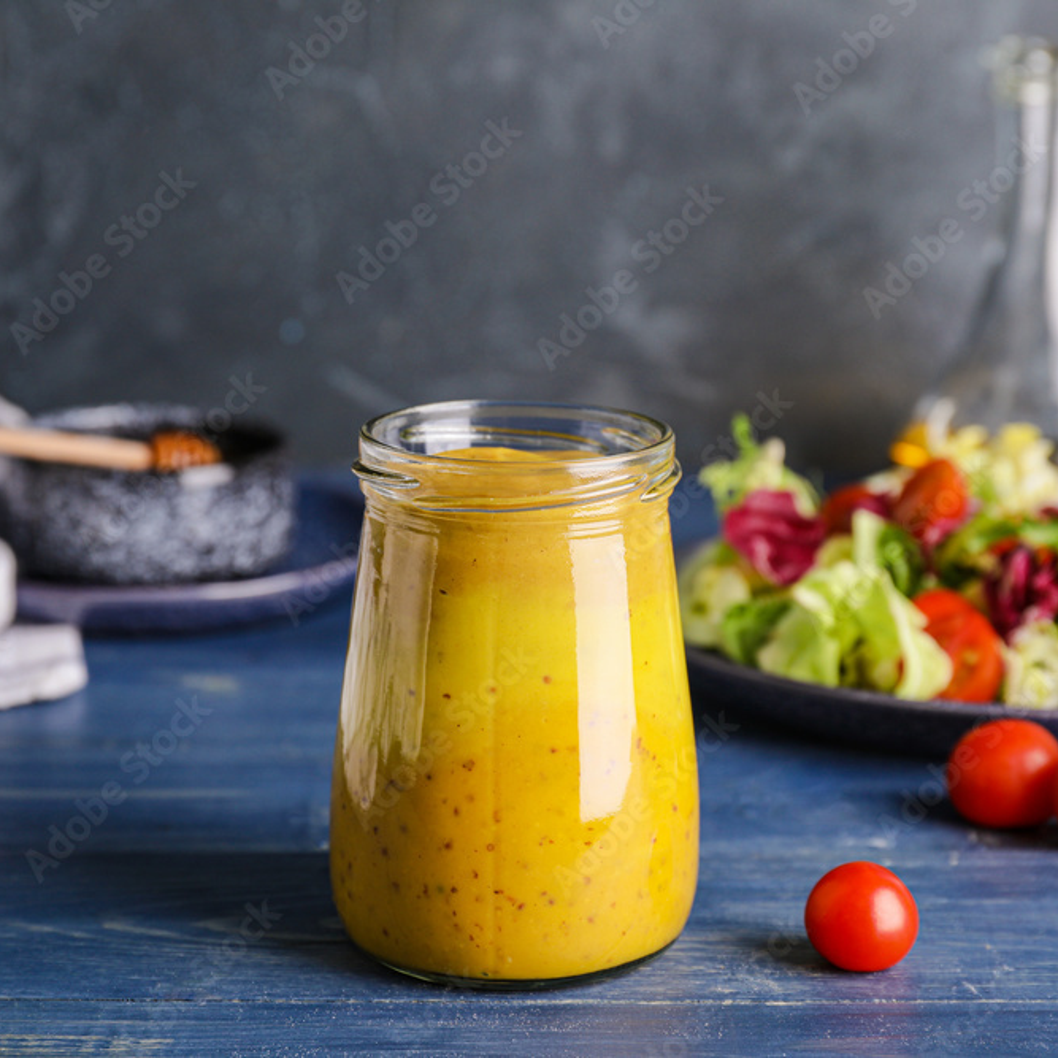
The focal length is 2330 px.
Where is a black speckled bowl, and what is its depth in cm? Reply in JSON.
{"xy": [149, 506], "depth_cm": 68.6}
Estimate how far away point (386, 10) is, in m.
0.841
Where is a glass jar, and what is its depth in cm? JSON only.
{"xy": [516, 697], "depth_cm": 48.1}
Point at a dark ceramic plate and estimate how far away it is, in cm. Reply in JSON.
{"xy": [208, 598], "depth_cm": 68.1}
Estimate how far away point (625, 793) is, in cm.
49.0
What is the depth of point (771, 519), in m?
0.642
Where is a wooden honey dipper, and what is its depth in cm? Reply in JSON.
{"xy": [7, 438], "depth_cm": 68.0}
